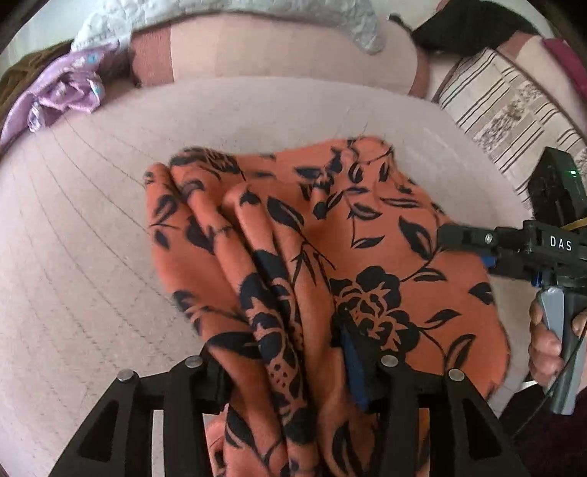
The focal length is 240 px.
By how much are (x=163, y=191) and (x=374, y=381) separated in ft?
0.425

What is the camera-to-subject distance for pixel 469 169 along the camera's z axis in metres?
0.366

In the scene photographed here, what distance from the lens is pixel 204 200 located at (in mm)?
107

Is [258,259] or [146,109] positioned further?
[146,109]

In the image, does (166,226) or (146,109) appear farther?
(146,109)

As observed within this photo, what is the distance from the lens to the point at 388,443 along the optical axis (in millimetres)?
40

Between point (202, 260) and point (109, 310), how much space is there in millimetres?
119

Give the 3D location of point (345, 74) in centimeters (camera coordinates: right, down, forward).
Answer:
(12.6, -39.6, 45.3)

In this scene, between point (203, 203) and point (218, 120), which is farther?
point (218, 120)

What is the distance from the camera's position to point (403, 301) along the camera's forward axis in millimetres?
133

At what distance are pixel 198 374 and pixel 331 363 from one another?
0.174 ft

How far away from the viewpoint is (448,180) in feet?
1.040

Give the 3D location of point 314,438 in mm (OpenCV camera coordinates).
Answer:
(9, 80, 69)

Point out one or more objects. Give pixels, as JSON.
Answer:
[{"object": "bed", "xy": [78, 261]}]

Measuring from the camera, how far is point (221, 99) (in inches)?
12.36

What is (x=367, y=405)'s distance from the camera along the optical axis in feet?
0.205

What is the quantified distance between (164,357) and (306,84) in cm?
49.1

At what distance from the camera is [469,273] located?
149 mm
